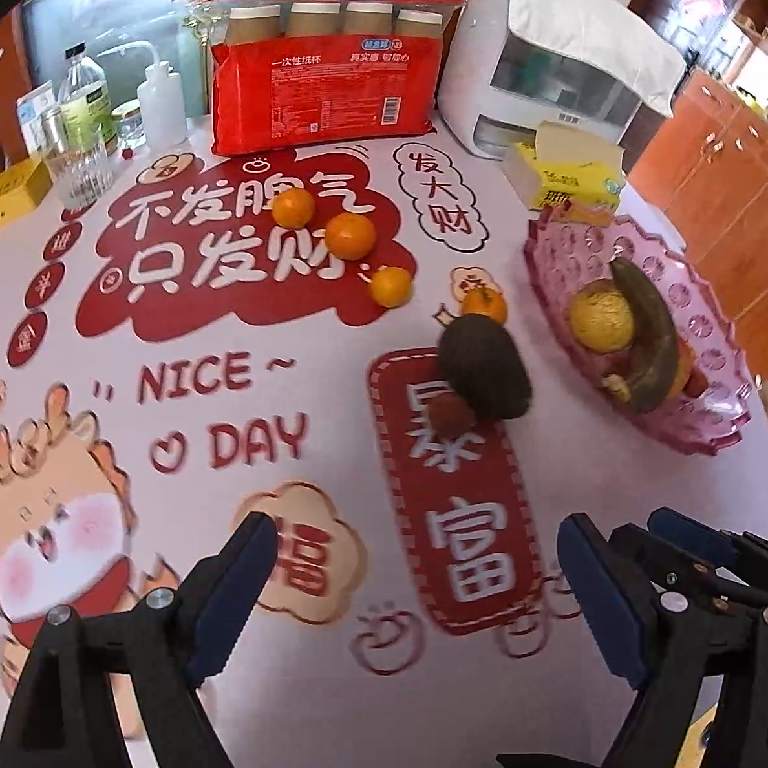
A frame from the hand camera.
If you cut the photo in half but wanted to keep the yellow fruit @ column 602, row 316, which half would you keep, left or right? Right.
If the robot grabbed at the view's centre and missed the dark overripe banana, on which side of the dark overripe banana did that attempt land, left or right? Left.
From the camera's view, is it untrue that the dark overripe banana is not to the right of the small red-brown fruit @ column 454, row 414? Yes.
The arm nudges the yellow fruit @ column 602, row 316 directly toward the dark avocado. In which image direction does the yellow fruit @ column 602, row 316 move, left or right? Left.
